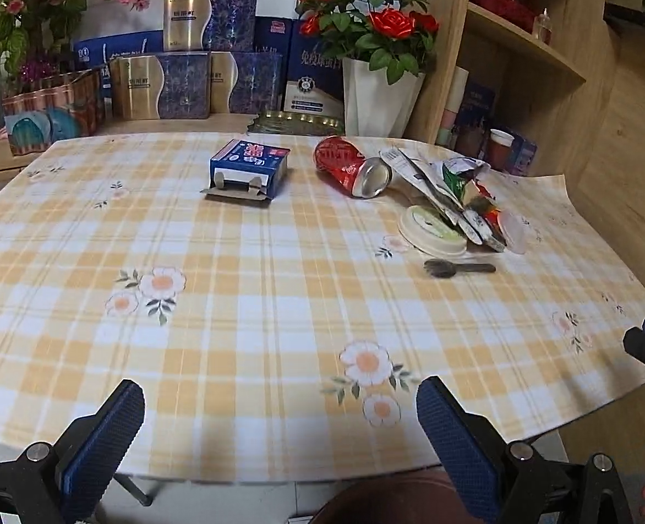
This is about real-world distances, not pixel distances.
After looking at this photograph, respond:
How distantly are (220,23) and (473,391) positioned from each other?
0.822m

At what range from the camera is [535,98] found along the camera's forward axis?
0.779 metres

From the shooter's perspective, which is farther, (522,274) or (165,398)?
(522,274)

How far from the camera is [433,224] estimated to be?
0.383 meters

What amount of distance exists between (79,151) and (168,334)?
17.62 inches

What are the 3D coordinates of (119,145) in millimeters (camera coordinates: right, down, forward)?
(-333, -204, 473)

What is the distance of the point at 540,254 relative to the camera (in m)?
0.444

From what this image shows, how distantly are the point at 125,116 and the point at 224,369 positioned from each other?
0.763 m

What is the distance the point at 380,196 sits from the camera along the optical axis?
0.454 m

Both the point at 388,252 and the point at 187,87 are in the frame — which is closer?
the point at 388,252

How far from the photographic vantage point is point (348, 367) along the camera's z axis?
0.754 feet

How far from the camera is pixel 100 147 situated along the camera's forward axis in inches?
18.21

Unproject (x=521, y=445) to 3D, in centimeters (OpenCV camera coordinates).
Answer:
(5.4, 4.5, 6.7)

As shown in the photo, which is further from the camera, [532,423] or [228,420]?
[532,423]

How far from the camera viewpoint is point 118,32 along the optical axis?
676 mm

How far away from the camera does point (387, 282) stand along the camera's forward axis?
0.312m

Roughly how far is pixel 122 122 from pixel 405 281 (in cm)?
75.2

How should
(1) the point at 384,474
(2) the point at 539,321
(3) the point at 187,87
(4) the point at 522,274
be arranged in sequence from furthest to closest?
(3) the point at 187,87 > (4) the point at 522,274 > (2) the point at 539,321 > (1) the point at 384,474

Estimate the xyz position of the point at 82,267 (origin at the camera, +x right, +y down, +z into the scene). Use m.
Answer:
(-0.214, 0.002, 0.249)

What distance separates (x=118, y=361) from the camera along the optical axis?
190 mm

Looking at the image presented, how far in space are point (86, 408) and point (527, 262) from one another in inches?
20.08

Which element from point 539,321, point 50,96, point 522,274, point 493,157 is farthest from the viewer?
point 493,157

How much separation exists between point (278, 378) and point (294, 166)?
347mm
